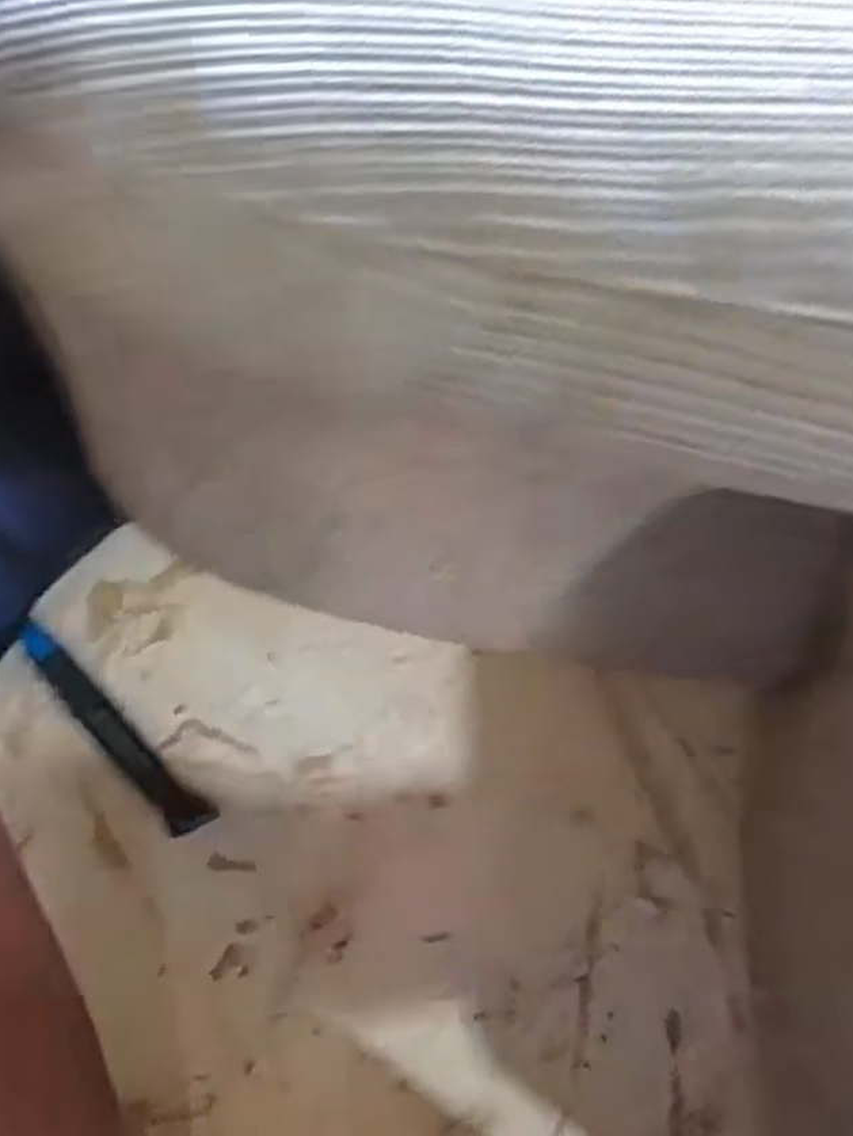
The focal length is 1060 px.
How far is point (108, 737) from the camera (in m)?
0.66
